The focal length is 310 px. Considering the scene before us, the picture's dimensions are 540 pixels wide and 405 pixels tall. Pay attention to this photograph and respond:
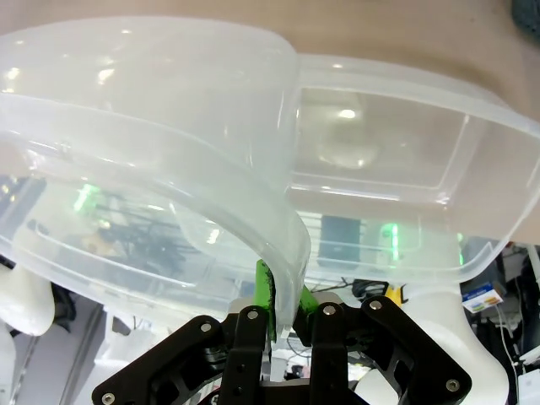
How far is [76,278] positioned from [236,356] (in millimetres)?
223

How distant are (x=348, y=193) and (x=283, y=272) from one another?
0.865ft

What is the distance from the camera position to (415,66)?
237 millimetres

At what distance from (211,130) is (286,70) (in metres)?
0.092

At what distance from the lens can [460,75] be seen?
23.0cm

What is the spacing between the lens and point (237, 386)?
7.5cm

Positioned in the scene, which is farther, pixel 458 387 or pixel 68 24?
pixel 68 24

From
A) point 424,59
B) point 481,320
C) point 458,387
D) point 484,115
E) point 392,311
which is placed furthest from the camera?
point 481,320

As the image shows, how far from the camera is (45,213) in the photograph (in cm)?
24.3

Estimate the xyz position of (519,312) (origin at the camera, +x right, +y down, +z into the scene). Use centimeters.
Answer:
(163.2, 69.3, 147.8)

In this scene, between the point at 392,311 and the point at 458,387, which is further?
the point at 392,311

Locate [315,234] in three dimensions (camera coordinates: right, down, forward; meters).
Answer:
(0.052, 0.032, 0.379)

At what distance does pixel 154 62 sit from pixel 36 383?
3.670 metres

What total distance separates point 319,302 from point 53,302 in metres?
0.632

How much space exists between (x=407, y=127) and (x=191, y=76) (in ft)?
0.713

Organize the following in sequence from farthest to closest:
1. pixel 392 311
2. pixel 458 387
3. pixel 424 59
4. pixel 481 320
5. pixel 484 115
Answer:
1. pixel 481 320
2. pixel 424 59
3. pixel 484 115
4. pixel 392 311
5. pixel 458 387

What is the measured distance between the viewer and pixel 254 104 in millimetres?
272

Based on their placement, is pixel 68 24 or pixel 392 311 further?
pixel 68 24

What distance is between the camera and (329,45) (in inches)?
9.52

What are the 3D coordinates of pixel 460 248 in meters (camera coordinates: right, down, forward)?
(0.226, 0.048, 0.322)

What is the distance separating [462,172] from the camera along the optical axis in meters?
0.303

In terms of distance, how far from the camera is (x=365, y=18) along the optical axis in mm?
216

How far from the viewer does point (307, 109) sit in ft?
0.951
